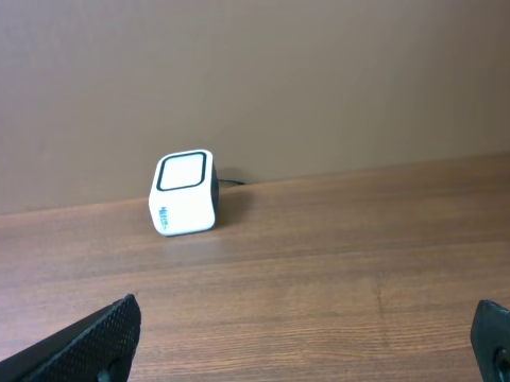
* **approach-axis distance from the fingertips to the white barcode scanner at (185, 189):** 37 centimeters.
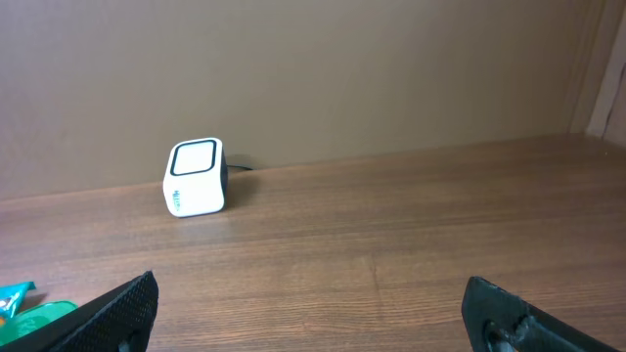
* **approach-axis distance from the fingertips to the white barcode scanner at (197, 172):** 38 centimeters.
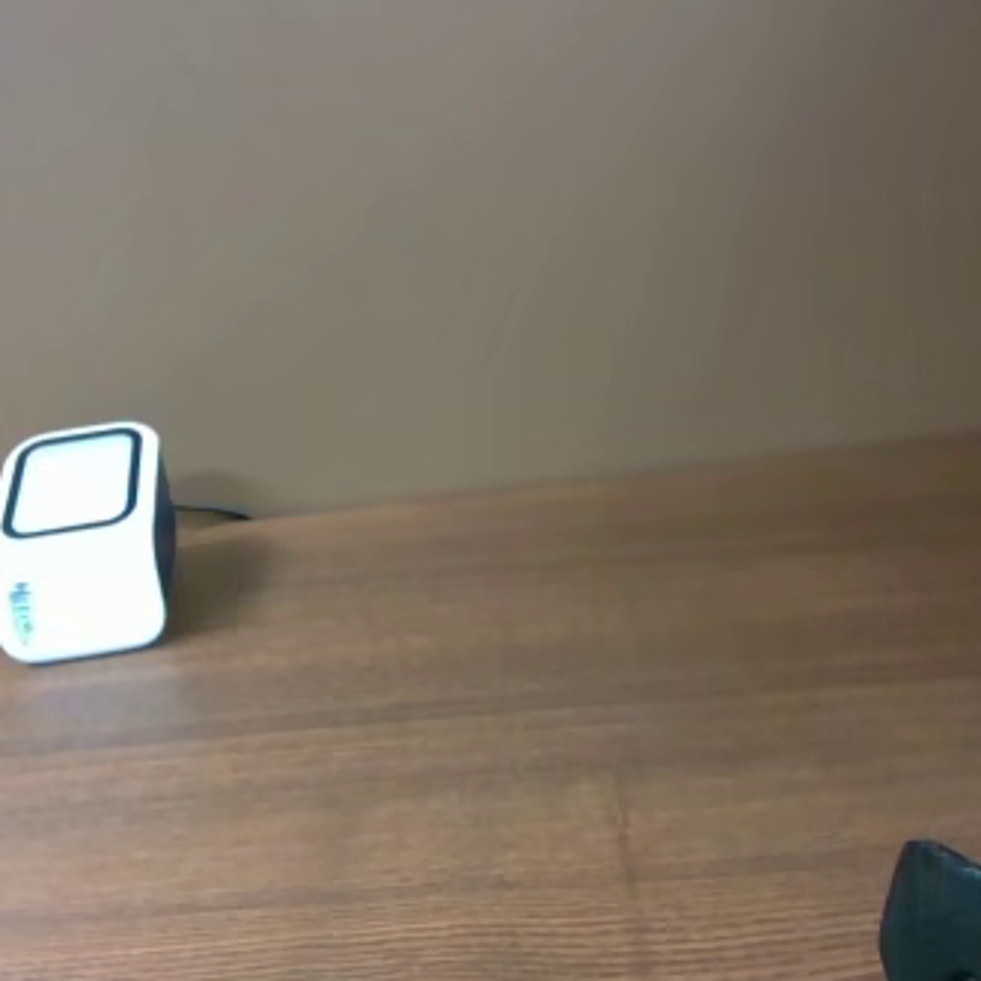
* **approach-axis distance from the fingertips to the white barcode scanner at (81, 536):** 37 centimeters.
